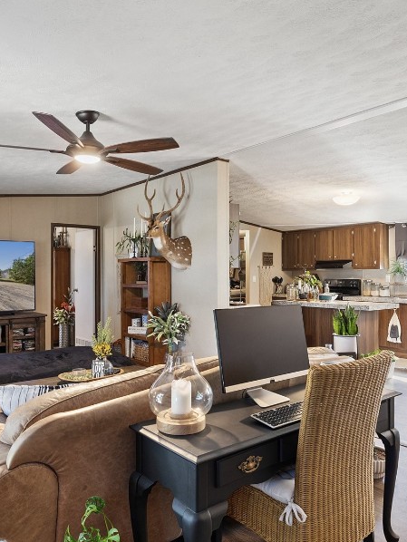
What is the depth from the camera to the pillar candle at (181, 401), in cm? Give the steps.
Edge pixels: (181, 379), (181, 418)
Actual span across the line of sight ≈ 15.2 cm
Span in pixels = 418 - 379 = 39 px
Focal length ≈ 450 px
Depth = focal length * actual span / span in pixels = 450 * 15.2 / 39 = 175.4 cm
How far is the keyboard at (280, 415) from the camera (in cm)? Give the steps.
Edge pixels: (251, 417), (303, 403)
Actual span across the line of sight ≈ 22.0 cm
Span in pixels = sqrt((303 - 251)^2 + (417 - 403)^2) = 54 px
Depth = focal length * actual span / span in pixels = 450 * 22.0 / 54 = 183.3 cm
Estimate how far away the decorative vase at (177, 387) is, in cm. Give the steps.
Edge pixels: (180, 350), (180, 436)
Actual span across the line of sight ≈ 33.8 cm
Span in pixels = 436 - 350 = 86 px
Depth = focal length * actual span / span in pixels = 450 * 33.8 / 86 = 176.9 cm
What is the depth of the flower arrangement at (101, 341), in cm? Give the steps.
Edge pixels: (107, 317), (104, 359)
Actual span across the line of sight ≈ 36.4 cm
Span in pixels = sqrt((107 - 104)^2 + (359 - 317)^2) = 42 px
Depth = focal length * actual span / span in pixels = 450 * 36.4 / 42 = 390.0 cm
